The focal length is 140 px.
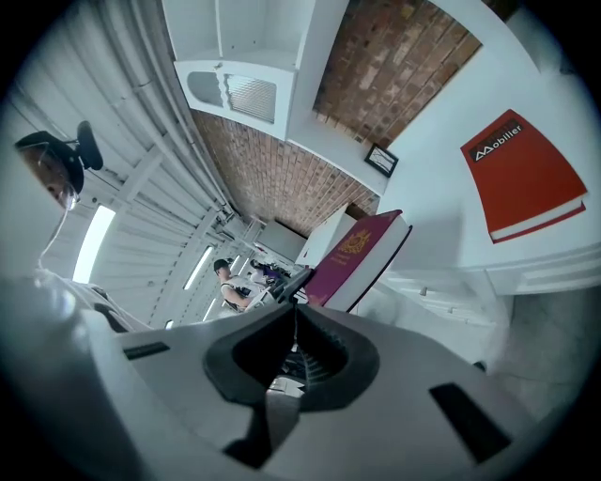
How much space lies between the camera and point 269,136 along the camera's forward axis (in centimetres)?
91.6

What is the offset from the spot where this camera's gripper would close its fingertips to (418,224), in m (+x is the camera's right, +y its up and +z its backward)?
(0.320, 0.091, -0.209)

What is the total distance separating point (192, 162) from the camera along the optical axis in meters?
1.403

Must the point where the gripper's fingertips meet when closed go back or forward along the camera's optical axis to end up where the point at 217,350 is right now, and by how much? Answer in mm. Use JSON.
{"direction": "back", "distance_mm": 59}

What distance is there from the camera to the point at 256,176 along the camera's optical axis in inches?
61.16

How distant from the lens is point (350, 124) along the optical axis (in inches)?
24.58

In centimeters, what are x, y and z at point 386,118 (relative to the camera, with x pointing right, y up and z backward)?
(41.0, 57.5, -50.1)

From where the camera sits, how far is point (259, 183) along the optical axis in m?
1.689

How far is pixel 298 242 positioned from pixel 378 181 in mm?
1979

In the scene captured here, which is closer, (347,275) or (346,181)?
(347,275)

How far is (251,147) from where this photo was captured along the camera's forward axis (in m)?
1.125

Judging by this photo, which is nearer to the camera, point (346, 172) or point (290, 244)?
point (346, 172)

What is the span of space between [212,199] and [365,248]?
279.1 centimetres

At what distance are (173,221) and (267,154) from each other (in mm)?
2181

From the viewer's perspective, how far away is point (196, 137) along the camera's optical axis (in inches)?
49.24

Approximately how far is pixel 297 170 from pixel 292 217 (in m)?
1.065

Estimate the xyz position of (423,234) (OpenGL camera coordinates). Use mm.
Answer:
(299, 10, -286)

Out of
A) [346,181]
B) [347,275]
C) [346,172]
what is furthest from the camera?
[346,181]

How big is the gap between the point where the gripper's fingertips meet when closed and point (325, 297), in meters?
0.111

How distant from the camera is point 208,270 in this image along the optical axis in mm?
3810

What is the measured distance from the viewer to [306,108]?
1.720 feet

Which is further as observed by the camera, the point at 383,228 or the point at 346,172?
the point at 346,172

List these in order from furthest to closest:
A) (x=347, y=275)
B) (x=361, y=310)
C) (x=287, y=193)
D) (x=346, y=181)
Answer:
(x=287, y=193) → (x=361, y=310) → (x=346, y=181) → (x=347, y=275)

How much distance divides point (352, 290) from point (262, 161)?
4.595 ft

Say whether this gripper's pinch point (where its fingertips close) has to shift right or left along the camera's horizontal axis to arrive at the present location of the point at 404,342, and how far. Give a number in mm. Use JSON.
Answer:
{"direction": "right", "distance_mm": 58}

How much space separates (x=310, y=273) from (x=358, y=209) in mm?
1083

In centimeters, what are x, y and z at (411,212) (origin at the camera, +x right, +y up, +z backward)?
(33.0, 7.7, -35.9)
